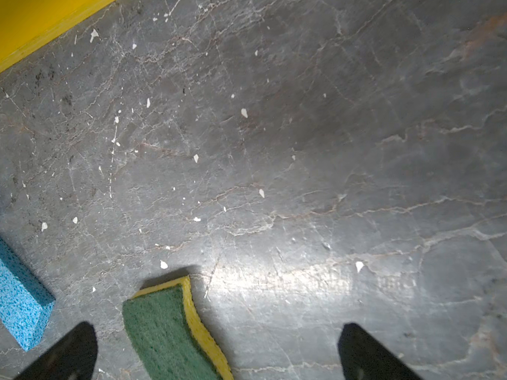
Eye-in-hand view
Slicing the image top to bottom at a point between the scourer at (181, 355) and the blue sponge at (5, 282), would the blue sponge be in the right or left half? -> left
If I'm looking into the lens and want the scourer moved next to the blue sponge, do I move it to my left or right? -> right
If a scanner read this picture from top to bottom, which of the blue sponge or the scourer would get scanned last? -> the scourer
